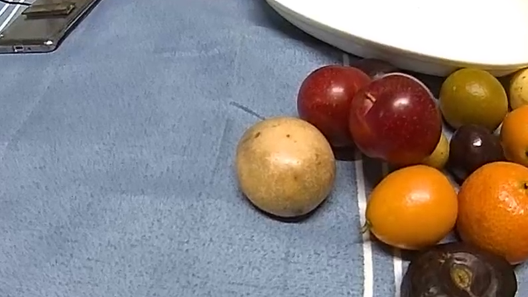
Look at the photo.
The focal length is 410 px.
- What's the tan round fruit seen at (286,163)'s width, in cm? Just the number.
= 4.1
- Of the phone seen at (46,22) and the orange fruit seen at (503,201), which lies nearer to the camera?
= orange fruit
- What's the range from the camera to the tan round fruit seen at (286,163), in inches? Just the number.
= 6.4
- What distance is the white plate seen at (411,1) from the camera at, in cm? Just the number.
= 29.5
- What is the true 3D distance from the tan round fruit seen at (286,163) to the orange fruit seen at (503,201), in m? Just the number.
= 0.090
